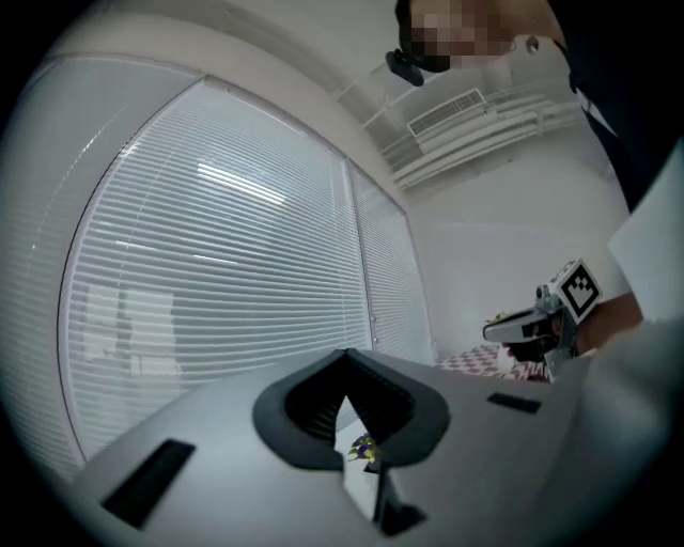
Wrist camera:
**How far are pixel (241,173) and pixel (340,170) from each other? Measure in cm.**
67.0 cm

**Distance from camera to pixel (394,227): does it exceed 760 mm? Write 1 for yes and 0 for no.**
1

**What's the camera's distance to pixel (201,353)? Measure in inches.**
11.1 in

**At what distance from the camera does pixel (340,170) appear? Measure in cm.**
93.2 cm

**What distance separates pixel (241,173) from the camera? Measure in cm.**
45.0 cm

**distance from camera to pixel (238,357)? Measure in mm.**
344 mm

